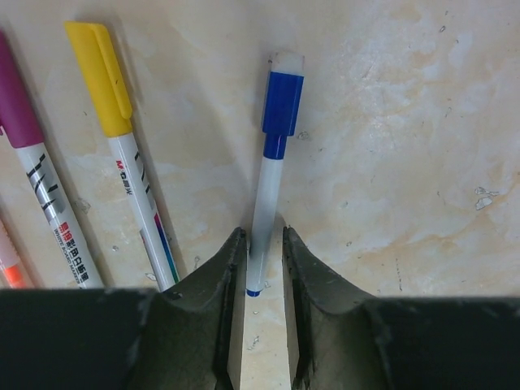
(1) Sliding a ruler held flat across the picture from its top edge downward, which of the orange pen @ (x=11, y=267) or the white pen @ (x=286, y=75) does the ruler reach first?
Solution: the white pen
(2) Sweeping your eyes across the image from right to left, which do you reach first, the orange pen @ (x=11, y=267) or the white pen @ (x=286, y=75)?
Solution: the white pen
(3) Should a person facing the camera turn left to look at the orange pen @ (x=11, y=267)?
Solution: no
